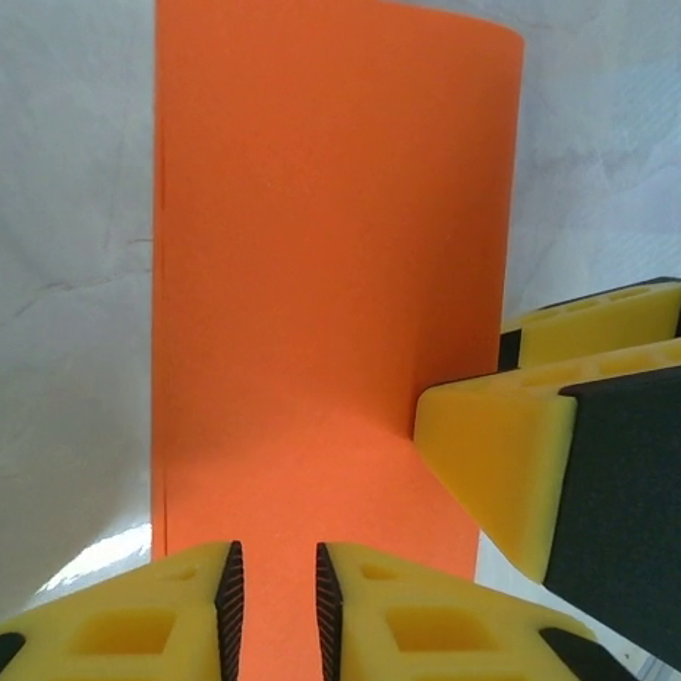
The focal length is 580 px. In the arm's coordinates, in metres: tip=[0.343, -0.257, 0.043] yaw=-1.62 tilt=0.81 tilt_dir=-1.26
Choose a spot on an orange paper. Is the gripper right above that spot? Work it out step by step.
Orange paper: at (336, 132)
Spot straight below the gripper: (193, 522)
Offset right in the image: about 0.033 m
Offset up in the image: about 0.073 m
Image right, in the arm's axes = (cos(yaw), sin(yaw)) = (cos(-1.62), sin(-1.62)) = (-0.049, -0.999)
Image up, in the arm's axes = (-sin(yaw), cos(yaw)) = (0.999, -0.049)
Move = offset right * image right + offset up * image up = 0.033 * (-0.049, -0.999) + 0.073 * (0.999, -0.049) = (0.071, -0.037) m
Goal = tip + move = (0.343, -0.257) + (0.071, -0.037) = (0.414, -0.294) m
Length of the move = sqrt(0.071^2 + (-0.037)^2) = 0.080 m
Lined up (within 0.02 m)? 0.080 >= 0.02, so no
